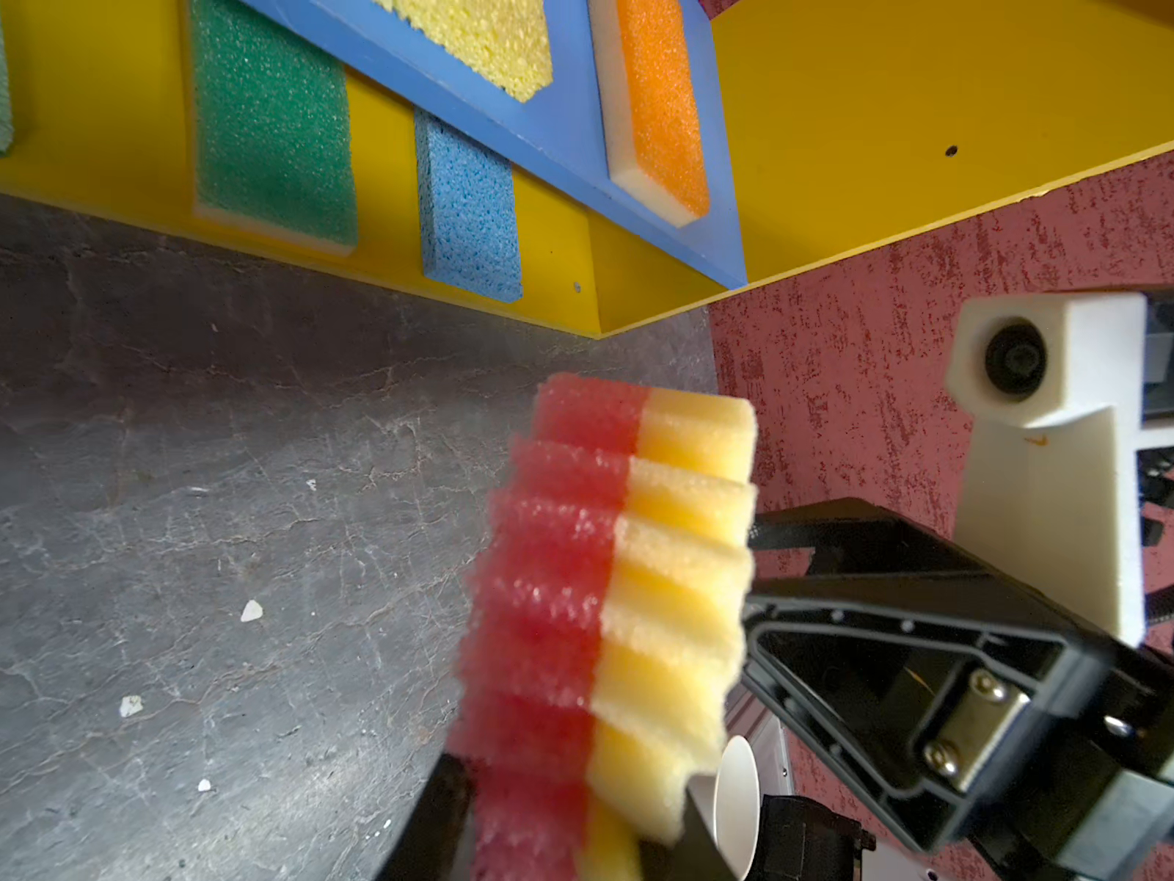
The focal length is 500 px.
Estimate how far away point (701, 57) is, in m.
0.357
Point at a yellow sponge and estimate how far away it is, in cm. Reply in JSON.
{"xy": [491, 34], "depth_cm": 15.6}
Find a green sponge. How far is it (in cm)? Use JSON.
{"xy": [276, 188], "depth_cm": 22.5}
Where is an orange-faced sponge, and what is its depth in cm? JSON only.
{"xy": [668, 169], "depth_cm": 23.4}
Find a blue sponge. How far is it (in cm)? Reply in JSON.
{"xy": [467, 178], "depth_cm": 32.6}
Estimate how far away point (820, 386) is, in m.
0.668
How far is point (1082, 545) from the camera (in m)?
0.131
